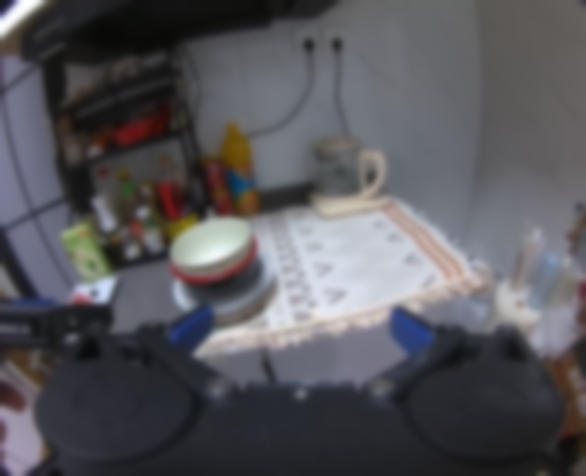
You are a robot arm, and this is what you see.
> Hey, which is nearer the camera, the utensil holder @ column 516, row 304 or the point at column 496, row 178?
the utensil holder @ column 516, row 304
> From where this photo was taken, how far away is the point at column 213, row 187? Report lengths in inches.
29.5 in
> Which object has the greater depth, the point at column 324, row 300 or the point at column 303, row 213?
the point at column 303, row 213
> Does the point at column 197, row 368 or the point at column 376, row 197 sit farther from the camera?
the point at column 376, row 197
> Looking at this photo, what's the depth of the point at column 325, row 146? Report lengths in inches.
27.0 in
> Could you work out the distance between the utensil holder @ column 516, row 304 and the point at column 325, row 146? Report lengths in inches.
30.6 in
